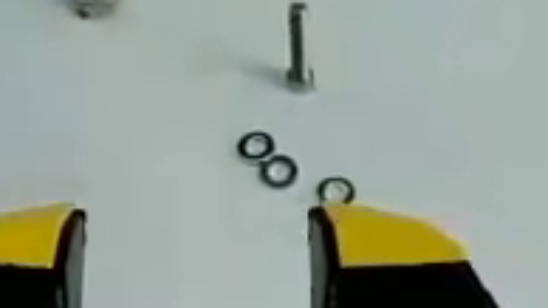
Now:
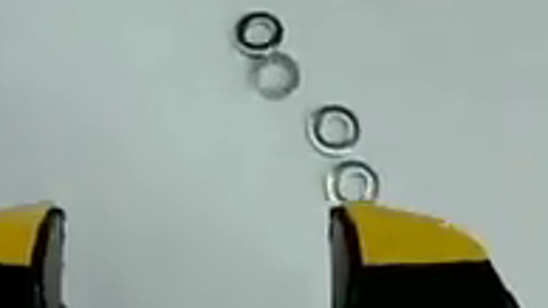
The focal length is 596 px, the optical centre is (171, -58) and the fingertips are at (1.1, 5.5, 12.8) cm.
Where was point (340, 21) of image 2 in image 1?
[314, 121]
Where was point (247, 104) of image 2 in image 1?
[263, 198]
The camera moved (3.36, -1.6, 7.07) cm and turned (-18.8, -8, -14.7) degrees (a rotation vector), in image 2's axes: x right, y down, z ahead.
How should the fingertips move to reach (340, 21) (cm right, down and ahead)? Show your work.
Match in image 1: (314, 121)
Lens distortion: too large to triangulate
Depth by eye ≈ 23.3 cm
Right of the camera ≈ 6.8 cm
Down from the camera ≈ 3.2 cm
From the fingertips = (right, down, depth) - fingertips = (6.8, 3.2, 23.3) - (1.1, 5.5, 12.8) = (5.7, -2.3, 10.5) cm
Between the fingers? no
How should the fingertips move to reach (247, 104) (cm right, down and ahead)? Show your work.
Match in image 1: (263, 198)
Lens distortion: too large to triangulate
Depth by eye ≈ 21.8 cm
Right of the camera ≈ 2.9 cm
Down from the camera ≈ 6.1 cm
From the fingertips = (right, down, depth) - fingertips = (2.9, 6.1, 21.8) - (1.1, 5.5, 12.8) = (1.8, 0.6, 9.0) cm
Between the fingers? no
